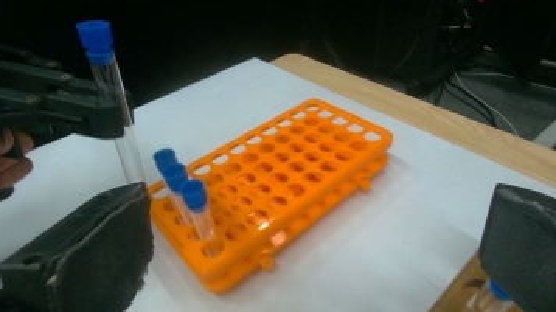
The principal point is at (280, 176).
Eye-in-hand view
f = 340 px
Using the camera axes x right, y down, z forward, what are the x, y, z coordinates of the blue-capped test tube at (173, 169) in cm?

-7.5, -0.4, 23.5

